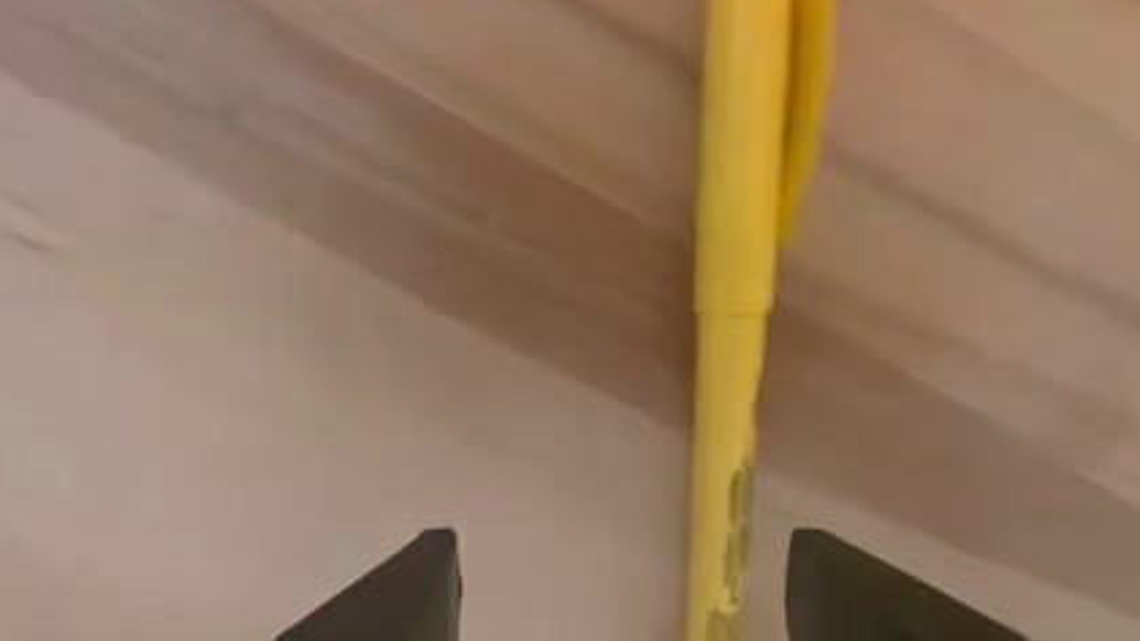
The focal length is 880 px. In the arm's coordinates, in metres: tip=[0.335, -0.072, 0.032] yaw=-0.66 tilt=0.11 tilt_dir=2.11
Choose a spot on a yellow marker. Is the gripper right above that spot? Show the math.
Yellow marker: pixel (731, 332)
Going straight down, the gripper lands at: (631, 446)
Gap right in the picture: about 0.015 m
Gap up in the picture: about 0.022 m
Picture right, in the arm's axes = (cos(yaw), sin(yaw)) = (cos(-0.66), sin(-0.66)) = (0.790, -0.613)
Picture up, in the arm's axes = (-sin(yaw), cos(yaw)) = (0.613, 0.790)
Move = gap right * picture right + gap up * picture up = 0.015 * (0.790, -0.613) + 0.022 * (0.613, 0.790) = (0.025, 0.008) m
New position = tip + move = (0.335, -0.072) + (0.025, 0.008) = (0.360, -0.064) m
Length of the move = sqrt(0.025^2 + 0.008^2) = 0.026 m
Lined up (within 0.02 m)? 0.026 >= 0.02, so no
